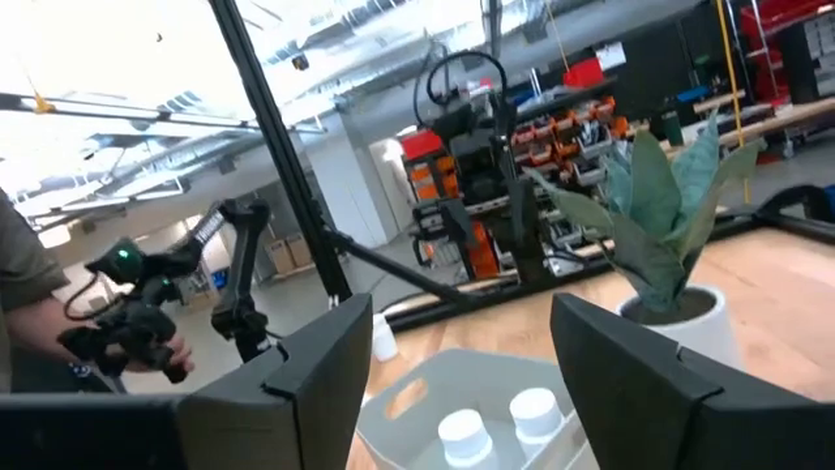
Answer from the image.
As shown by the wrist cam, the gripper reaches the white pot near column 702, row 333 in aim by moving down.
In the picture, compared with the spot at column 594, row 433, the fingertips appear higher.
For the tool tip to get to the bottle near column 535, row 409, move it 0.077 meters right, 0.179 meters down and 0.156 meters forward.
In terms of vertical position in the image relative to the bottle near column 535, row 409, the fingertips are further up.
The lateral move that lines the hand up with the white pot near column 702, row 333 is 0.231 meters right.
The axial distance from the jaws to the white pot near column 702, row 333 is 0.208 meters.
